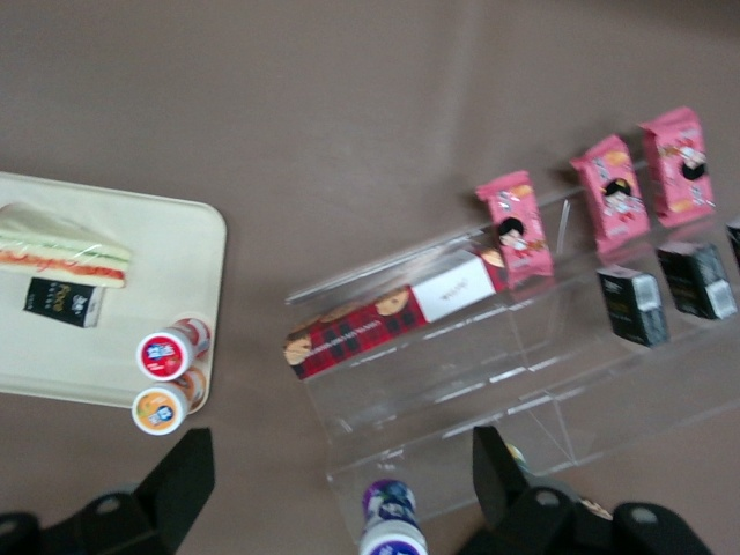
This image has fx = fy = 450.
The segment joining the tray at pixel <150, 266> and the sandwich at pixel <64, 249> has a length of 4 in.
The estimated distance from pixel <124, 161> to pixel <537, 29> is 20 in.
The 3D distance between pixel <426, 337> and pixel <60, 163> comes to 19 in.
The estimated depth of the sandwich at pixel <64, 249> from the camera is 21 in.
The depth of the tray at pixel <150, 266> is 21 in.
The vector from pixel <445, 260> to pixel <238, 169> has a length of 11 in.
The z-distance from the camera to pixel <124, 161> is 21 in.
